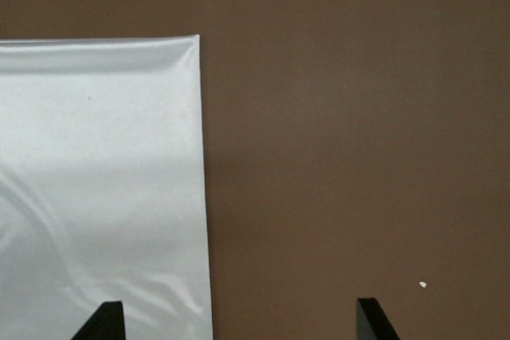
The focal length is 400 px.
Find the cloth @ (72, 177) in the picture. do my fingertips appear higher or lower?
In the picture, the fingertips appear lower than the cloth @ (72, 177).
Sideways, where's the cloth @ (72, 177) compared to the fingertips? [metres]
0.251 metres left, more or less.
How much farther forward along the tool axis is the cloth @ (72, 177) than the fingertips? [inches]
Something like 14.7 inches.
